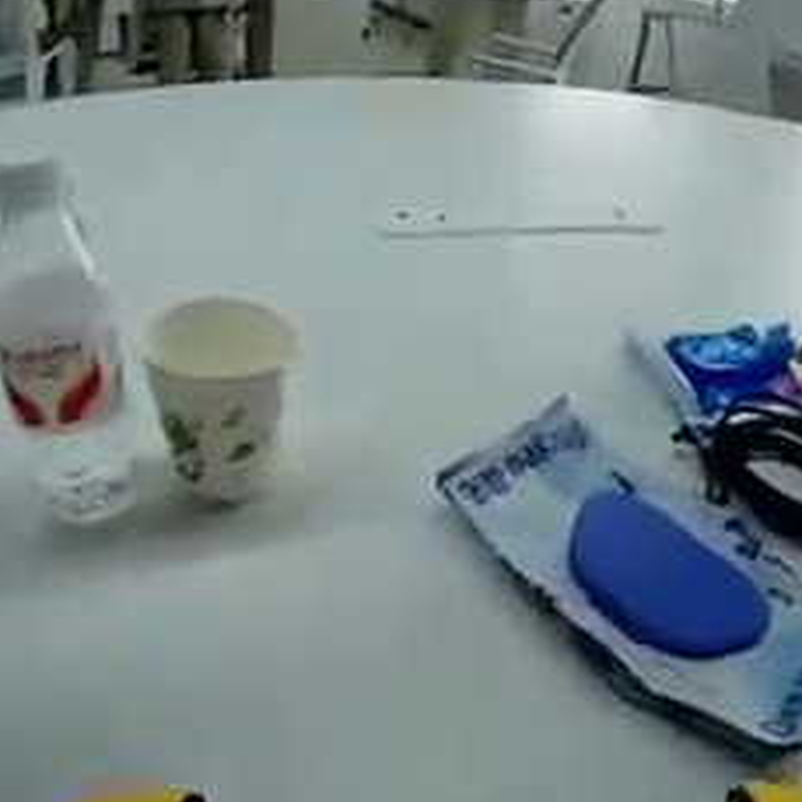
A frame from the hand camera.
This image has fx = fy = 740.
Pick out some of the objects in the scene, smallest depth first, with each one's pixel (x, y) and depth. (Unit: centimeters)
paper cup: [218, 365], 32.6 cm
blue oval object: [642, 569], 34.2 cm
mesh office chair: [709, 61], 152.9 cm

